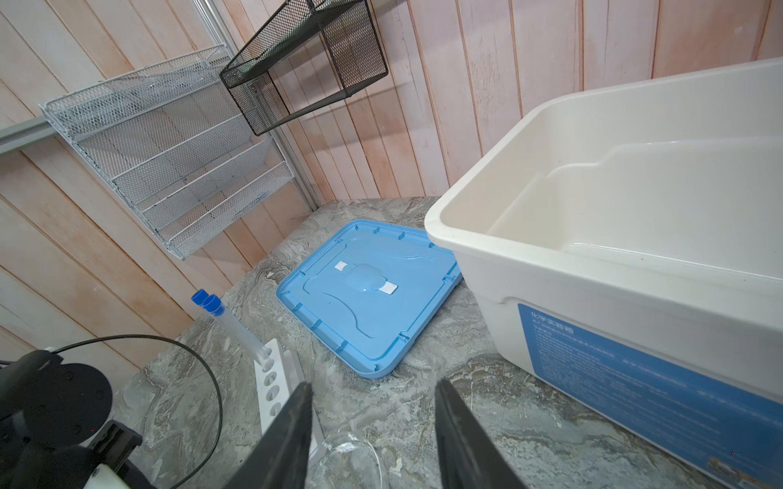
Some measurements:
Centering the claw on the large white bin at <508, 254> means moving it 8 centimeters right and 1 centimeter up.
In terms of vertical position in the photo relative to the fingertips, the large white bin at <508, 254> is further up.
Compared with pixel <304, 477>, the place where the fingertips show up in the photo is higher.
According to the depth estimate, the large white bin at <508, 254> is 16 centimeters from the camera.
